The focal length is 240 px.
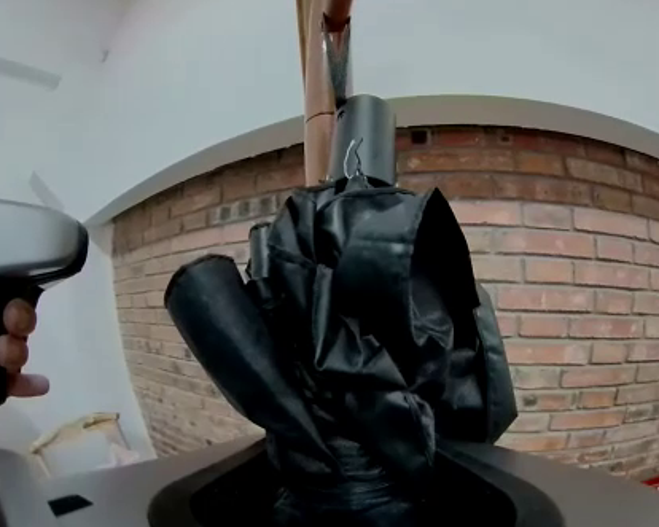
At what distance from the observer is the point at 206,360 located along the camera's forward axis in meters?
0.065

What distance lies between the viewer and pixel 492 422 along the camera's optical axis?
0.230 ft

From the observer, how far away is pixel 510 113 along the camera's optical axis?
0.341 metres

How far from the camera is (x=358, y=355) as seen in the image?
68 mm

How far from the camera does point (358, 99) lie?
0.126 m

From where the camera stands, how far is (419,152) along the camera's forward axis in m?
0.483

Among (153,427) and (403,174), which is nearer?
(403,174)

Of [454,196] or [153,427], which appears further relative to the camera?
[153,427]

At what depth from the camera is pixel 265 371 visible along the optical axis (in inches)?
2.50

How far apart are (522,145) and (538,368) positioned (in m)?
0.483

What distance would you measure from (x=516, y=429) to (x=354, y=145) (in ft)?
2.106

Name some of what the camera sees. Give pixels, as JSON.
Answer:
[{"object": "folded black umbrella", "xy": [363, 308]}]

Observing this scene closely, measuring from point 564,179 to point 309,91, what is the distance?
0.549m

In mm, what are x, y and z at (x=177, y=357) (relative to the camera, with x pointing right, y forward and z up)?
(-525, 721, -293)

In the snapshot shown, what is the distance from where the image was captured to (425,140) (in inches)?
18.85

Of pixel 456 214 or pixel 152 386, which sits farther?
pixel 152 386

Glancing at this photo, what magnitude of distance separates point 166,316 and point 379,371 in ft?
2.928

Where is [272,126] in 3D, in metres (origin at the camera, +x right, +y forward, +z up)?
(-0.112, 0.454, 0.265)
